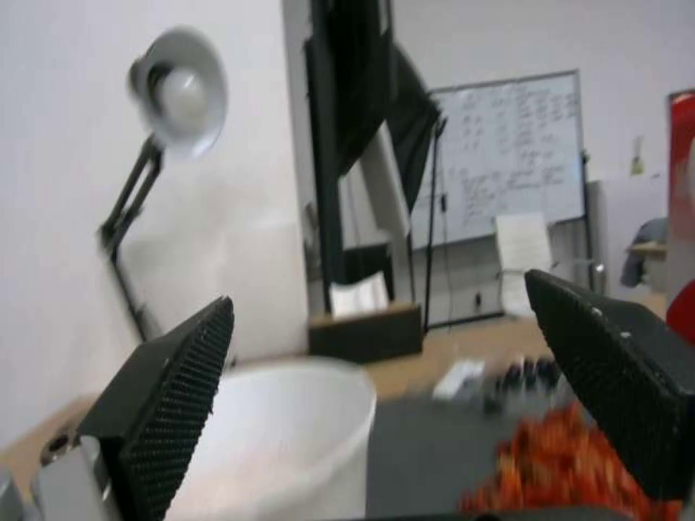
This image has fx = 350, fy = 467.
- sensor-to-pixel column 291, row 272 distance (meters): 0.706
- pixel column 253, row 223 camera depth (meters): 0.729
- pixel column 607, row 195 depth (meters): 2.654
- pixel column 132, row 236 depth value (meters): 0.698
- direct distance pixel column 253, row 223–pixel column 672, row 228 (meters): 0.703
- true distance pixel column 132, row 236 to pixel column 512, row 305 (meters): 2.030
